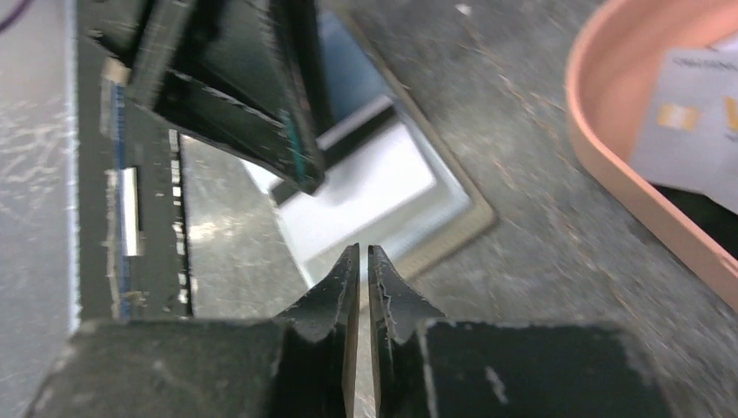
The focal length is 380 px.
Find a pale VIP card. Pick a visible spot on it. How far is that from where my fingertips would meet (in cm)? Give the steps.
Where the fingertips would meet: at (363, 252), depth ≈ 15.0 cm
Pale VIP card: at (682, 147), depth ≈ 14.1 cm
Ahead = object depth - fingertip depth = 14.1 - 15.0 = -0.9 cm
Right of the fingertips ≈ 12.1 cm
Down from the fingertips ≈ -4.1 cm
Straight-line distance = √(ahead² + right² + down²) = √((-0.9)² + 12.1² + (-4.1)²) = 12.8 cm
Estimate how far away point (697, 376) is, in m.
0.142
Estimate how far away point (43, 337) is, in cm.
30.9
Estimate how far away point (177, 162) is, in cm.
27.2
